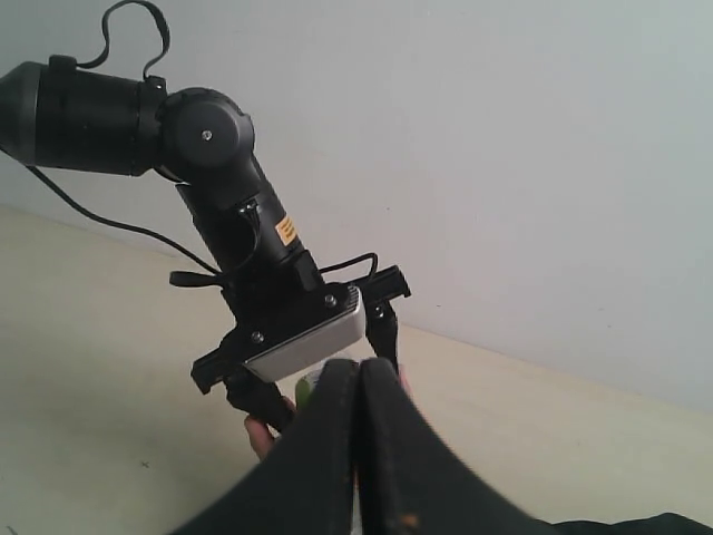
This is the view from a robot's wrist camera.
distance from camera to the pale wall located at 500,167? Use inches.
Approximately 26.2in.

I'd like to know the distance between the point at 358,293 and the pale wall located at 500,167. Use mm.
Approximately 394mm.

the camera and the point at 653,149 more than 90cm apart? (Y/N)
N.

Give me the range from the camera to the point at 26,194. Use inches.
Approximately 37.3in.

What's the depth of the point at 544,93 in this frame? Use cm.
Approximately 62.3cm.

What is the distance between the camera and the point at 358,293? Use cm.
Approximately 33.6cm.

